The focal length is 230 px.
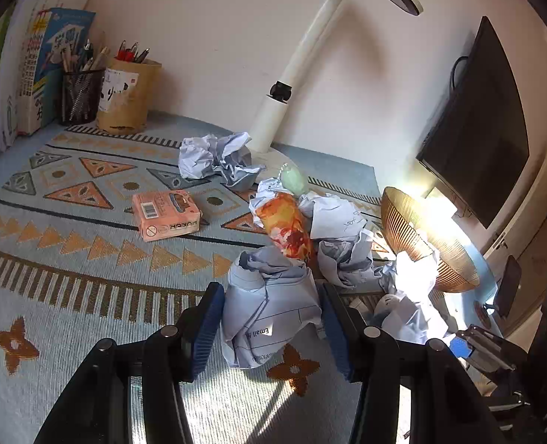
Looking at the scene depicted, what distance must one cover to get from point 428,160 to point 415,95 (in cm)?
17.5

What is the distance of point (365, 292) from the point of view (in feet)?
0.80

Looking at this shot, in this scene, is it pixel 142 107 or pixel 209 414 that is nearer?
pixel 209 414

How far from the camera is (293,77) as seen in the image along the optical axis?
0.33 m

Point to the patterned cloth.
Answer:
(67, 241)

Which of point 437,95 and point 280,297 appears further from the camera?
point 437,95

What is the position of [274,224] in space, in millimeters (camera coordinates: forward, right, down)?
(189, 0, 2)

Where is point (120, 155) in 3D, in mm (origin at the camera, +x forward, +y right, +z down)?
(242, -199, -88)

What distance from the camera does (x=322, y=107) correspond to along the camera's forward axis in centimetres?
43.8

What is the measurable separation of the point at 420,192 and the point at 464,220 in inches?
21.19

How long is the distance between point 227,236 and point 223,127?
29.1 centimetres

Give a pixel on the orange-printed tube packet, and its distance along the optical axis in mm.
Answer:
(287,226), 194 mm

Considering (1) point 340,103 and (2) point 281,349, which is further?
(1) point 340,103

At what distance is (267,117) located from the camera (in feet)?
1.17

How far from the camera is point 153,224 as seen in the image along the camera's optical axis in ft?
0.55

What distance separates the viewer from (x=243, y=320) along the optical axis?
0.10 metres

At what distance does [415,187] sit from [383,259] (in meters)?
0.48

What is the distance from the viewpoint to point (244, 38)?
310mm

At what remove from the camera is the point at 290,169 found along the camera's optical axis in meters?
0.25

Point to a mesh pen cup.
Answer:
(80, 96)

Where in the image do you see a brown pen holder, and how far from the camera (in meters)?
(127,96), 0.246 meters
